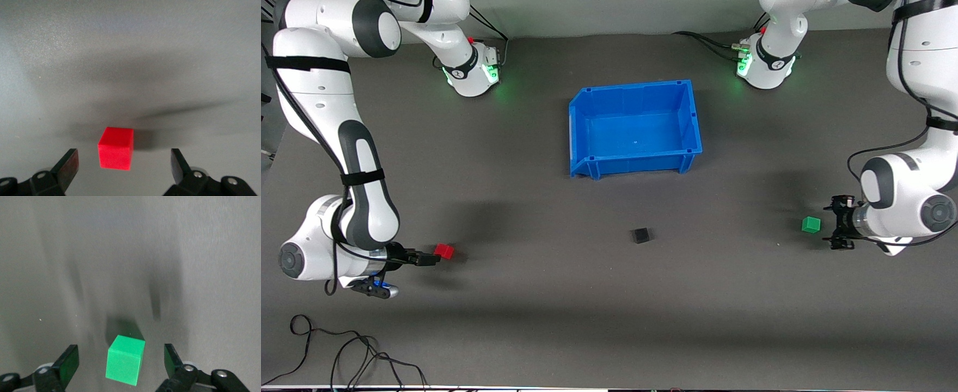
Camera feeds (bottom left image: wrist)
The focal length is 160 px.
- the green cube at pixel (x=125, y=360) width estimate: 3.5 cm
- measured depth of the green cube at pixel (x=125, y=360): 15.8 cm
